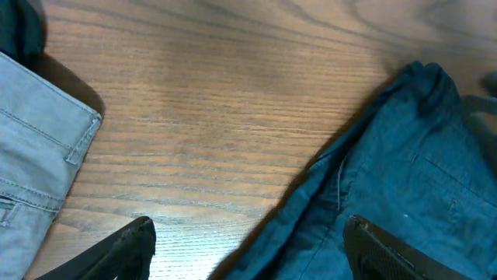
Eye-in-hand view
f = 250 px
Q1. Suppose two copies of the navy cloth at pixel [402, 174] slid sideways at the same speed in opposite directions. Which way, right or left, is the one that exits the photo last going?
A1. left

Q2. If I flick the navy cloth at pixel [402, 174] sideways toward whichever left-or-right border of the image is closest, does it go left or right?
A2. right

